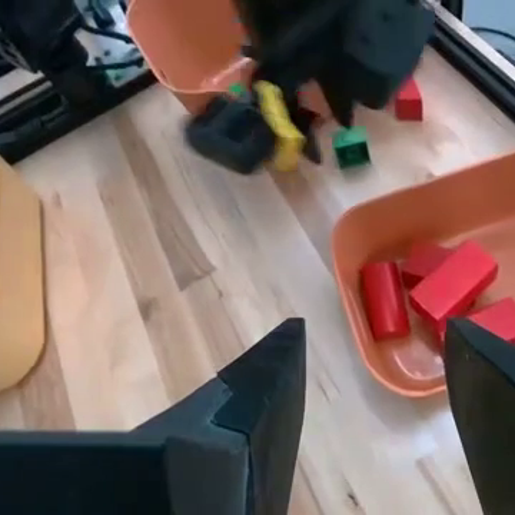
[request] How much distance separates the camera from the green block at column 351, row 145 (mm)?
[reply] 440 mm
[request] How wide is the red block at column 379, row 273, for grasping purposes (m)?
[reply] 0.030 m
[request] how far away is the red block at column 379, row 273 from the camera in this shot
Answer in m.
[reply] 0.367 m
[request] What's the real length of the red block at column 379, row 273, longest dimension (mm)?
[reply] 59 mm
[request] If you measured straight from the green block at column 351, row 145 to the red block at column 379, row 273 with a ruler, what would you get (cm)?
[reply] 14.2 cm
